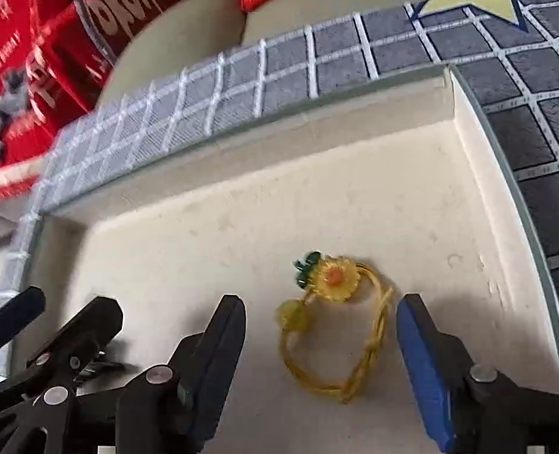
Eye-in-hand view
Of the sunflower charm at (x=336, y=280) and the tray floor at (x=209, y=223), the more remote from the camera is the tray floor.
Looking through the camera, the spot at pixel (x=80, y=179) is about 12 in away.
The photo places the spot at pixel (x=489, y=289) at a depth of 5 in.
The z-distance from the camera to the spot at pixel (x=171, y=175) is 8 in.
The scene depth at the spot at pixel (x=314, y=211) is 7 in.
